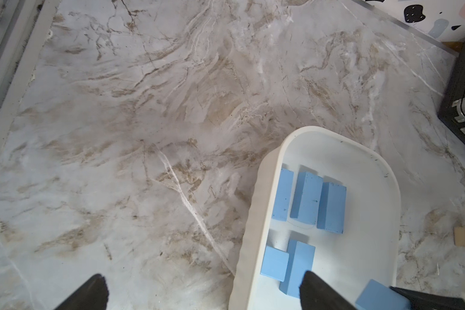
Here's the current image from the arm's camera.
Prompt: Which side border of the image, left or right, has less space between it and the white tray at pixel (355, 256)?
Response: right

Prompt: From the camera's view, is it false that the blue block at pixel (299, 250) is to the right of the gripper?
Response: no

